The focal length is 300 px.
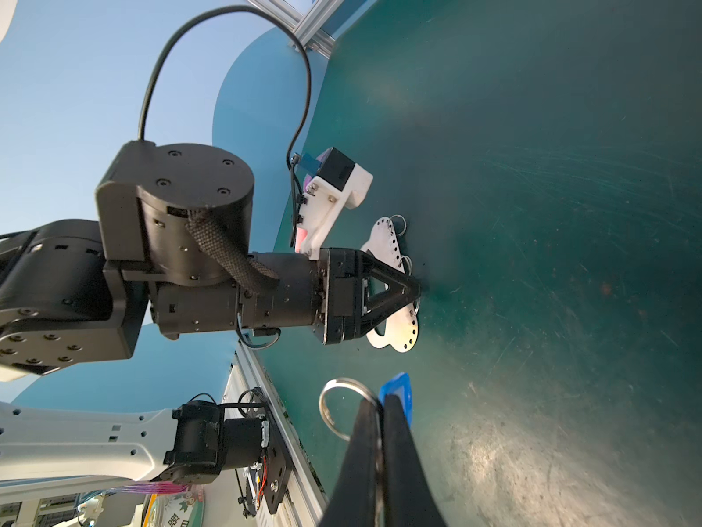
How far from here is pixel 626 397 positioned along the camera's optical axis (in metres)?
0.15

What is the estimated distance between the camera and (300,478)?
15.96 inches

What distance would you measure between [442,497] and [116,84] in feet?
2.59

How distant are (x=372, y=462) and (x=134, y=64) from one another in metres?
0.78

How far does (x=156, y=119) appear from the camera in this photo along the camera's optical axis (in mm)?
620

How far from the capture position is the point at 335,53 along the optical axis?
2.231ft

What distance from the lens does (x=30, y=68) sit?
527mm

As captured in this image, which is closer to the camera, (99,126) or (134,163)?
(134,163)

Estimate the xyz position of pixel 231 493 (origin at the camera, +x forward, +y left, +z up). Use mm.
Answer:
(583, 210, -383)

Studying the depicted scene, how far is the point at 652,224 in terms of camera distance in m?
0.15

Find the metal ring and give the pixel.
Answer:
(339, 411)

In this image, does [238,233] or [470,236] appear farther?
[470,236]

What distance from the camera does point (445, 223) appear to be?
28.3 cm

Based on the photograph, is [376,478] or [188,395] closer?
[376,478]

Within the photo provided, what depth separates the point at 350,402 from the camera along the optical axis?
1.163ft

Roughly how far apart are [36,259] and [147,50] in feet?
2.01

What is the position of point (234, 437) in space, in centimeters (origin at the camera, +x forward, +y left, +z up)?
(46.6, 16.6, -23.3)

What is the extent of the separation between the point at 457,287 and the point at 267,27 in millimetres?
745

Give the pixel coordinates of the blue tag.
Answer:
(399, 394)
